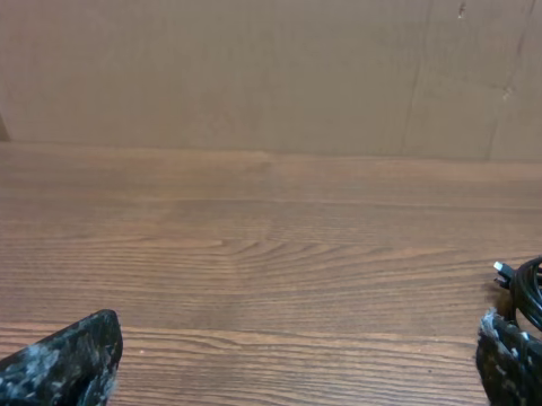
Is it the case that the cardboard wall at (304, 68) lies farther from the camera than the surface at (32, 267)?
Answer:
yep
